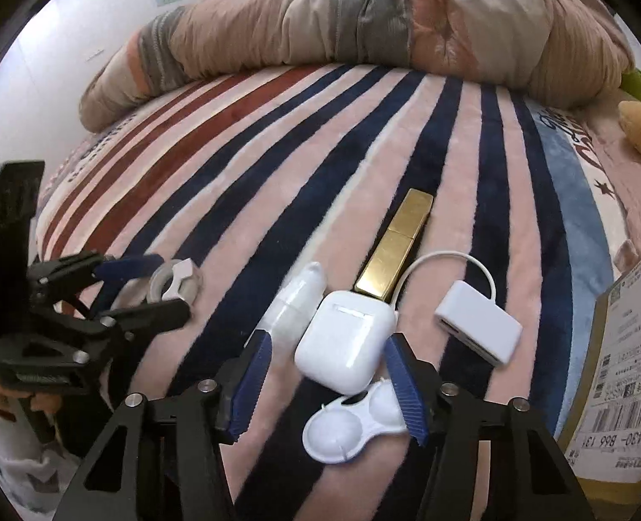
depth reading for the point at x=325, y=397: 12 cm
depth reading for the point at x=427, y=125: 25 cm
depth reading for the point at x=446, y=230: 17 cm
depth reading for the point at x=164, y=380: 13 cm
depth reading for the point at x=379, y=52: 37 cm
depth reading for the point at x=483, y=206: 17 cm
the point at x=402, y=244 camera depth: 15 cm
